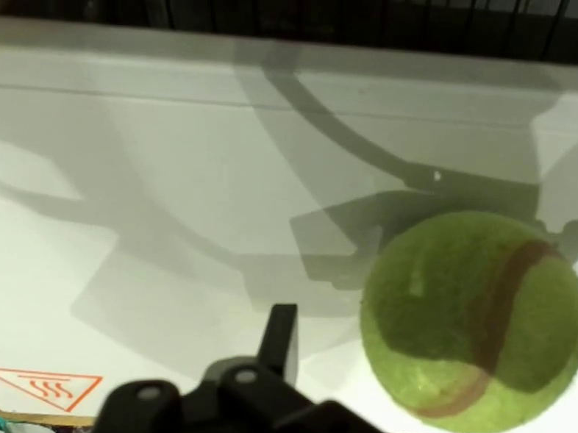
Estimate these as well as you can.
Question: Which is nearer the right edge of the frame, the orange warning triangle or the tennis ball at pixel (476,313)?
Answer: the tennis ball

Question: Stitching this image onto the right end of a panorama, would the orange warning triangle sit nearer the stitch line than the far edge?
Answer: yes

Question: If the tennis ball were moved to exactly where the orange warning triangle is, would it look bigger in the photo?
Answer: no

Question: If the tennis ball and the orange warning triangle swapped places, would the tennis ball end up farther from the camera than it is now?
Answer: yes

